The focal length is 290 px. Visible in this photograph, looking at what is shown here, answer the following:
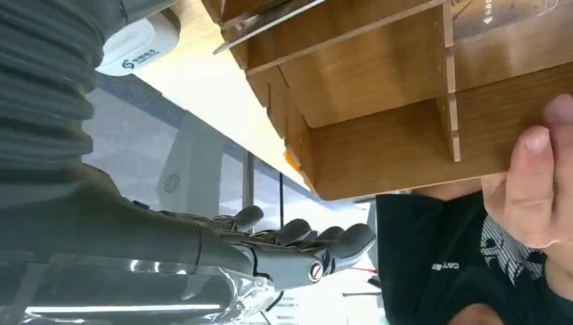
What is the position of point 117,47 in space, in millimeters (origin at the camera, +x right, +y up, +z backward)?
(-124, 85, -212)

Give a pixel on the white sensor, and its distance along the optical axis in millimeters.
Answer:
(135, 51), 219 millimeters

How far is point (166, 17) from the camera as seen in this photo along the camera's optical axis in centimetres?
21.2

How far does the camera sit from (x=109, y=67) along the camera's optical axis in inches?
9.24

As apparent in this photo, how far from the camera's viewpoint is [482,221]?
0.65m

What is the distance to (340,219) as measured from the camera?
14.708 ft

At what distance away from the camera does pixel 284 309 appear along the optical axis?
191.57 inches

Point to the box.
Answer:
[378,101]

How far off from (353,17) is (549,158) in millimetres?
139

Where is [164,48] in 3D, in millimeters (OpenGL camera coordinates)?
(-95, 90, -225)

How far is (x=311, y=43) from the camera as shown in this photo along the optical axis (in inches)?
6.17

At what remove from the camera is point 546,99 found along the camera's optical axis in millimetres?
197

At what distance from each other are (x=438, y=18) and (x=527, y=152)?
94 millimetres

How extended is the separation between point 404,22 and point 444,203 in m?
0.64

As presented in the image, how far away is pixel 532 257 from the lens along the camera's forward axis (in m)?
0.57

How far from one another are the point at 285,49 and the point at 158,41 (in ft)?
0.37
